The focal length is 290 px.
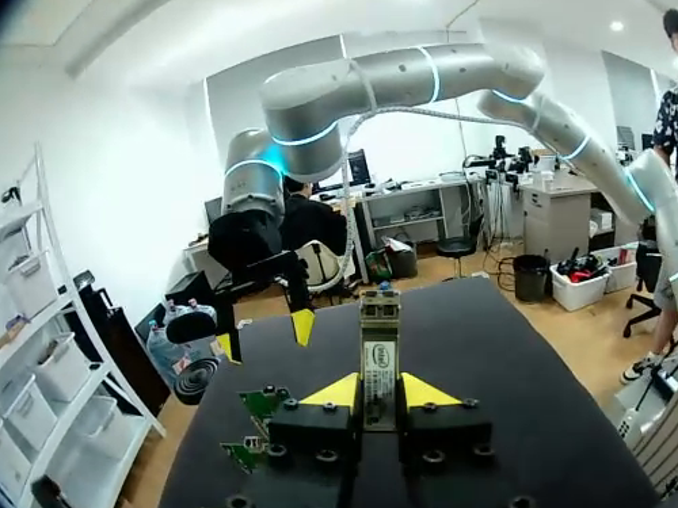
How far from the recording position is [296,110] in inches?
12.80

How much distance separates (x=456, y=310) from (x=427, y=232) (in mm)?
2488

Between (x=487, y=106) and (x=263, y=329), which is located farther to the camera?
(x=263, y=329)

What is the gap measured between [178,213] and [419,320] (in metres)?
2.882

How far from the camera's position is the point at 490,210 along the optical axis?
2516mm

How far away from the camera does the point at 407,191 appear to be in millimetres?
2445

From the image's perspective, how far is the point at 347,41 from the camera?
2496 mm

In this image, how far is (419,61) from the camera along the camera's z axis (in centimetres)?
32.1

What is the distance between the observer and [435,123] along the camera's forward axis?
2.682 metres

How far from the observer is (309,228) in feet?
6.522

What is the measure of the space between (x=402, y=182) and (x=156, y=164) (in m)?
2.536

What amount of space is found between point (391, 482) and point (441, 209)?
2629 millimetres

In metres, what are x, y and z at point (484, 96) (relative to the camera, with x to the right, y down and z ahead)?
(0.261, -0.303, 0.426)

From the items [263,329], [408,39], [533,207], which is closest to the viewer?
[263,329]

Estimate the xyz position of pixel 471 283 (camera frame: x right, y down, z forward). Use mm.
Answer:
(334, 74, 667)

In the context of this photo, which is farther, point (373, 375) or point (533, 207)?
point (533, 207)

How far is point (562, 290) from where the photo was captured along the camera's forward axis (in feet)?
4.617

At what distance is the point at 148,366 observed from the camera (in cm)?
152.2

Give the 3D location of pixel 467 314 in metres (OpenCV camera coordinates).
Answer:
(0.271, 0.130, 0.554)

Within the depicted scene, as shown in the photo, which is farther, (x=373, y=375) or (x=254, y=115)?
(x=254, y=115)

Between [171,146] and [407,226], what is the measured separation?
2.771 m

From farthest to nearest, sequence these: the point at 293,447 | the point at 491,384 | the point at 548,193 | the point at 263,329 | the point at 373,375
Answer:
the point at 548,193 → the point at 263,329 → the point at 491,384 → the point at 373,375 → the point at 293,447

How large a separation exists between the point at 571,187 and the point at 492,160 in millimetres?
807
